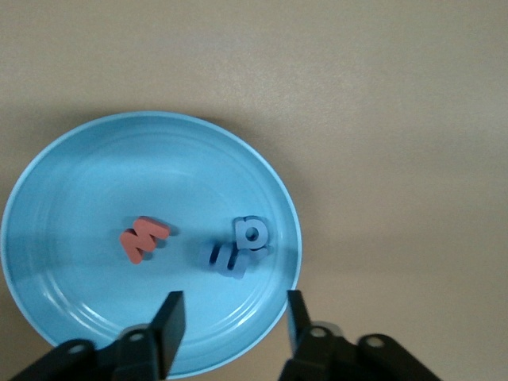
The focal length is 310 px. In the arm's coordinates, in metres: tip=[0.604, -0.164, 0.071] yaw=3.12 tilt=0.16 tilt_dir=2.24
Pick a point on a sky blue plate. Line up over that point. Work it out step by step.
Sky blue plate: pixel (173, 168)
Spot straight below the gripper: (230, 253)
Offset right in the image ≈ -0.037 m
Offset up in the image ≈ 0.062 m
Image right, in the arm's axes = (cos(yaw), sin(yaw)) = (cos(3.12), sin(3.12)) = (-1.000, 0.022)
Image up, in the arm's axes = (-sin(yaw), cos(yaw)) = (-0.022, -1.000)
Move = offset right × image right + offset up × image up = -0.037 × (-1.000, 0.022) + 0.062 × (-0.022, -1.000) = (0.036, -0.063) m
New position = tip + move = (0.604, -0.164) + (0.036, -0.063) = (0.640, -0.227) m
Length of the move = √(0.036² + (-0.063)²) = 0.073 m
Lined up to begin with (within 0.02 m)? 0.073 ≥ 0.02, so no
